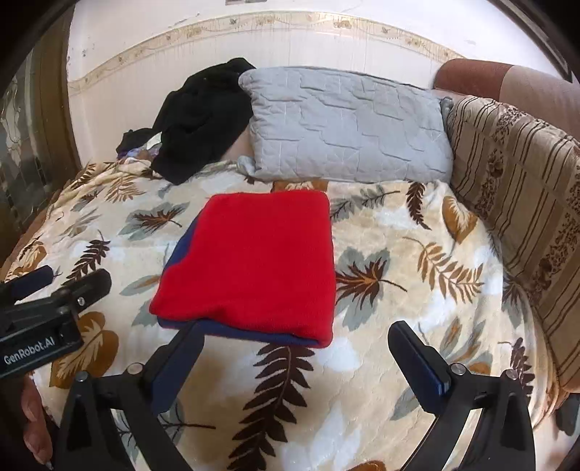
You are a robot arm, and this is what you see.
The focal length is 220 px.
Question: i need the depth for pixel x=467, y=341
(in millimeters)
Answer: 208 mm

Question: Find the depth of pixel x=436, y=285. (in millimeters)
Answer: 285 mm

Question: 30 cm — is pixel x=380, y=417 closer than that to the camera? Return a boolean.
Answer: True

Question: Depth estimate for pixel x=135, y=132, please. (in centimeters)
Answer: 71.4 cm

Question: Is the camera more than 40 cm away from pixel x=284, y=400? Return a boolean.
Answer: False

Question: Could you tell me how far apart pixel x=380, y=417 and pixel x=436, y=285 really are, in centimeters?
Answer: 21.4 cm

